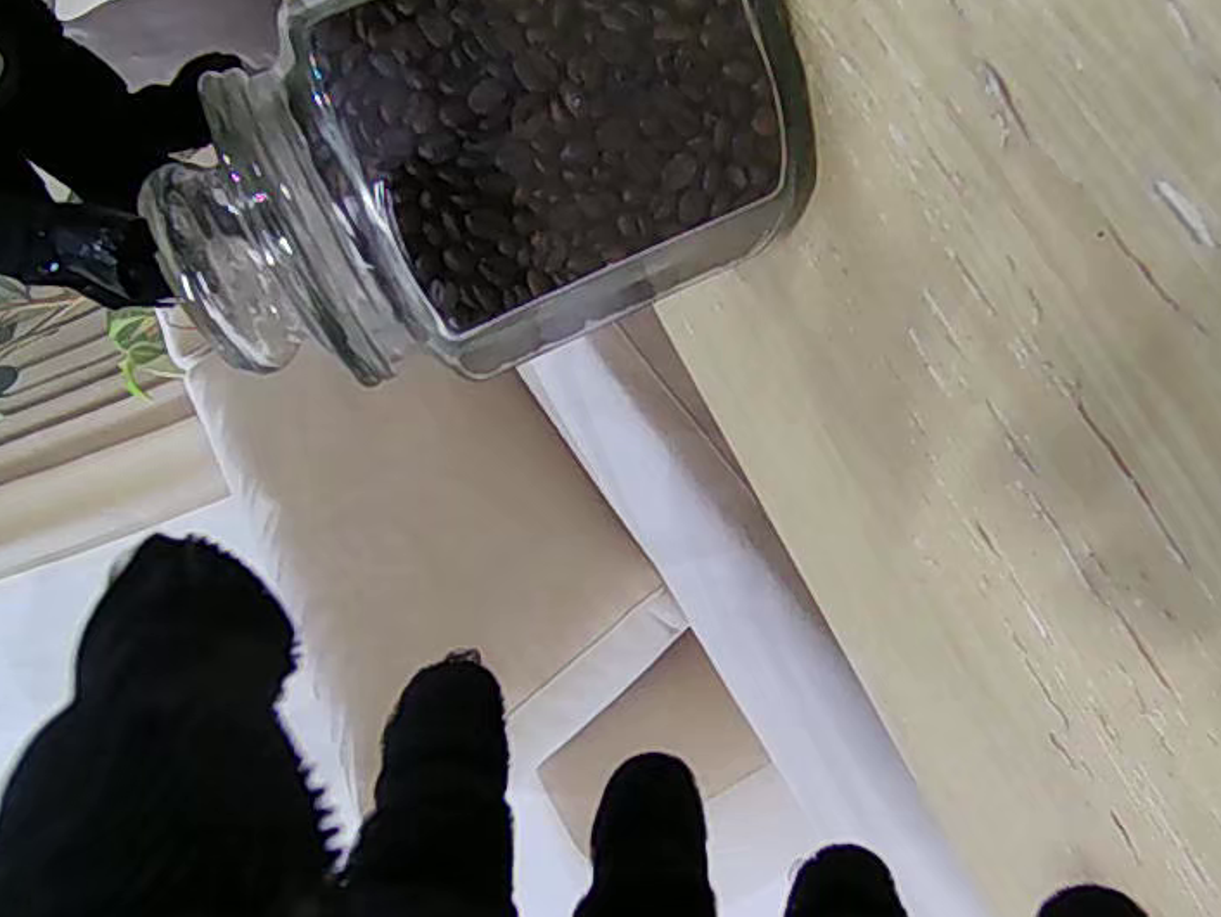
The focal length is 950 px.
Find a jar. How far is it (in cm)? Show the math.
Pixel: (514, 144)
Edge pixels: (167, 273), (787, 25)
Apparent size = sqrt((787 - 167)**2 + (273 - 25)**2) = 668 px
Actual size ~ 17.1 cm
Distance from the camera = focal length * actual size / apparent size = 950 * 17.1 / 668 = 24.3 cm
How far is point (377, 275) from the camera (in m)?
0.245
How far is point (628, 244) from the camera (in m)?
0.264
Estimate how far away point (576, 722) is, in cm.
53.3
